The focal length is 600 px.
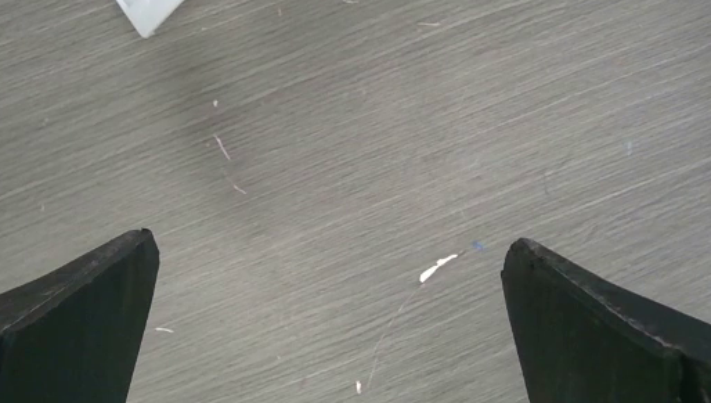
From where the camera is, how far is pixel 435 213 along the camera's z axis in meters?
0.368

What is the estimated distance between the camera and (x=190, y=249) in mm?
349

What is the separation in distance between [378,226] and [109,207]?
0.157 meters

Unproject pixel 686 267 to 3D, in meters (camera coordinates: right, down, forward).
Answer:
(0.219, 0.044, 0.401)

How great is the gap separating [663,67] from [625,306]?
0.327 m

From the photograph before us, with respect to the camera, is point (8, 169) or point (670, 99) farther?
point (670, 99)

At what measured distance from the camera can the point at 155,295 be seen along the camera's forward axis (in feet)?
1.152

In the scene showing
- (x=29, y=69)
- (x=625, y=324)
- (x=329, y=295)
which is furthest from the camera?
(x=329, y=295)

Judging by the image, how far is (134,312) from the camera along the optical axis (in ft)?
0.452

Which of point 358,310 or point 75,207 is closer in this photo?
point 75,207

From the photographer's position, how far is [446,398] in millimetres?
391

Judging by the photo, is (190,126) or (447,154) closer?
(190,126)

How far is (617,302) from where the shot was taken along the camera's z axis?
0.102 m

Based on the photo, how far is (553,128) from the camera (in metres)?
0.370

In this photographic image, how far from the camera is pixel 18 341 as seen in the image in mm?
87

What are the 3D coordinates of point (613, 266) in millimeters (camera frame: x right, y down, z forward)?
(167, 42, 393)

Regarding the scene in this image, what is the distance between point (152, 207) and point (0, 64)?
0.367 ft

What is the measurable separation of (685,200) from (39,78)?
0.400 metres

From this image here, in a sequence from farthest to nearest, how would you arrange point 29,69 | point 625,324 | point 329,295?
point 329,295
point 29,69
point 625,324

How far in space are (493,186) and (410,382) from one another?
0.135m

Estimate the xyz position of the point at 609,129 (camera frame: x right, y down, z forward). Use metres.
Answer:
(0.159, -0.045, 0.376)

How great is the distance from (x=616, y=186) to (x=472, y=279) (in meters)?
0.109

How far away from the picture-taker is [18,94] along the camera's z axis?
1.048 ft
